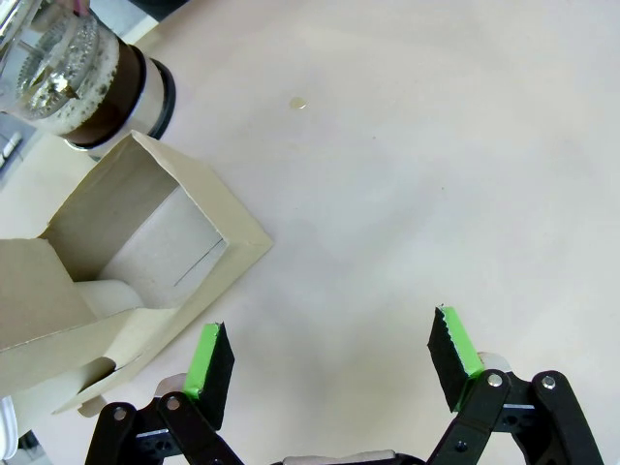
Input: what's the real distance the surface at [390, 345] to the surface at [170, 152]
(Unit: cm) Return JSON.
Output: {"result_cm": 18.7}
Input: Depth to the surface at [501, 159], please. (Unit: cm) Return JSON.
Output: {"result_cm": 22.3}
Input: depth from camera for the surface at [480, 376]
(Unit: cm) Return JSON.
Output: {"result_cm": 8.7}
Input: What's the camera depth reading for the surface at [514, 419], in cm? Return JSON.
Output: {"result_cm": 8.0}
Input: How much is the distance from the surface at [257, 126] to the surface at [514, 419], in cm? Return JSON.
Output: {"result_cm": 23.9}
Input: The surface at [50, 288] — depth, in cm? Return JSON.
Output: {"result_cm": 14.1}
Input: Which is the more distant of the surface at [170, 152] and the surface at [257, 126]? Return JSON.
Output: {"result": "surface at [257, 126]"}
